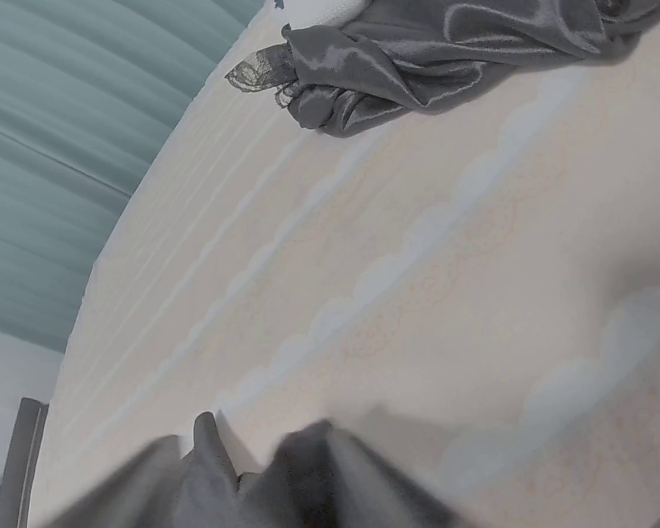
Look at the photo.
Which lies at the greater depth: the surface at 55,251 or the surface at 311,233?
the surface at 55,251
If I'm looking through this camera, how far away is the surface at 288,165 (cm)?
22.7cm
Who's farther from the camera here, the surface at 188,287 or the surface at 370,338?
the surface at 188,287
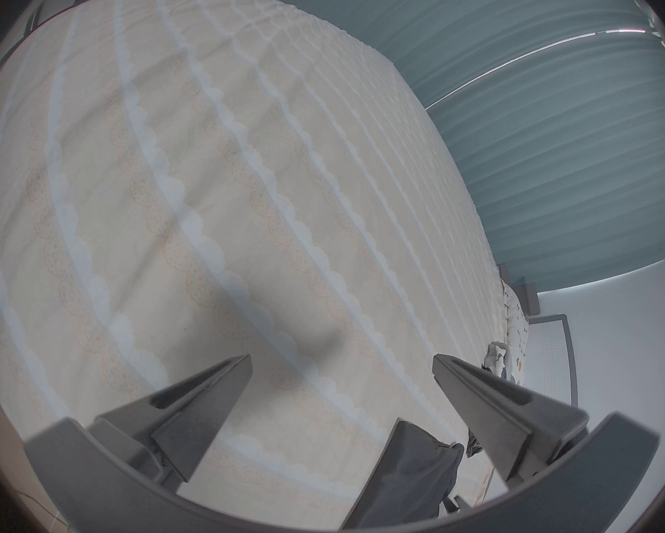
Which lies at the greater depth: the surface at 388,325 or the surface at 266,425?
the surface at 388,325
If I'm looking through this camera, how far away is the surface at 212,148 (cm)?
13.4cm
Who's farther from the camera here, the surface at 411,392 or the surface at 263,282?
the surface at 411,392
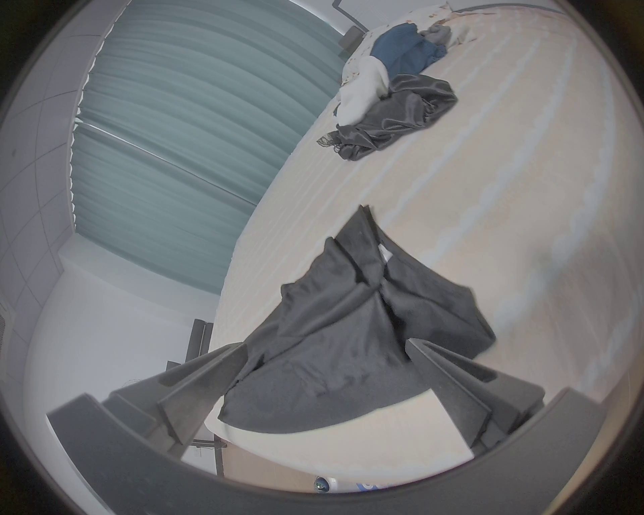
Which lies at the greater depth: the surface at 290,358 or the surface at 465,161?
the surface at 290,358
If I'm looking through this camera, how far away is the surface at 378,194 (cm)?
22.5cm
Who's farther from the camera here, the surface at 333,253 or the surface at 327,208?
the surface at 327,208
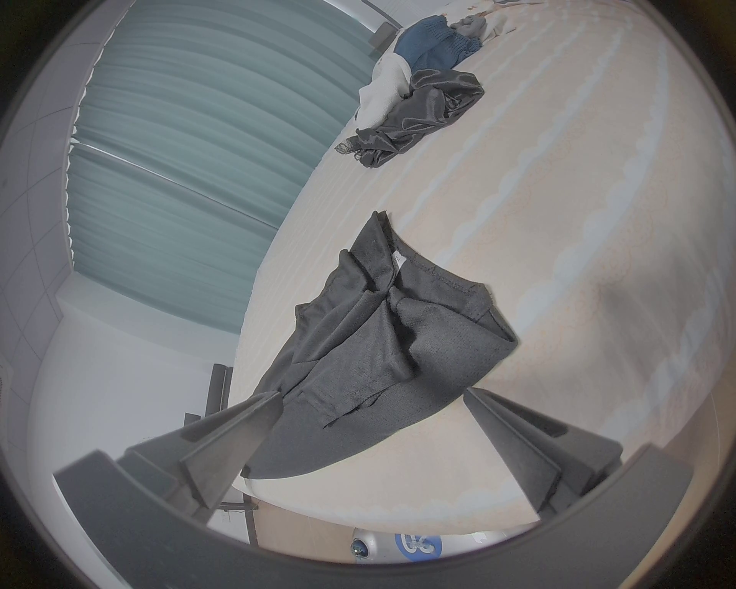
Which lies at the greater depth: the surface at 219,174 or the surface at 509,390?
the surface at 219,174
If I'm looking through this camera, how far away is the surface at 499,201 (cm)?
12.3cm
Who's farther from the camera here, the surface at 235,246 or the surface at 503,231?
the surface at 235,246
